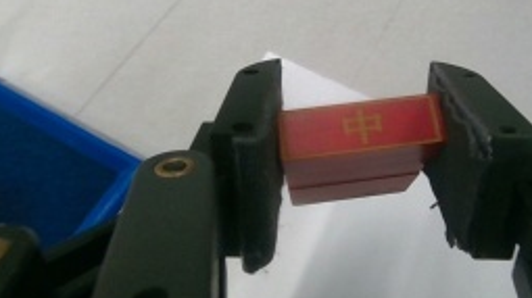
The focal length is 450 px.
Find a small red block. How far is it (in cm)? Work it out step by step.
Pixel: (357, 146)
Edges: (281, 159), (443, 139)
Span in pixels = √((443 − 281)² + (159 − 139)²) = 163 px
Physical span ≈ 3.5 cm
Depth = focal length × physical span / span in pixels = 450 × 3.5 / 163 = 9.7 cm
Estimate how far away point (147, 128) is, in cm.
18.1
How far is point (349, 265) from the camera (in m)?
0.16
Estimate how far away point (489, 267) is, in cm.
16.8
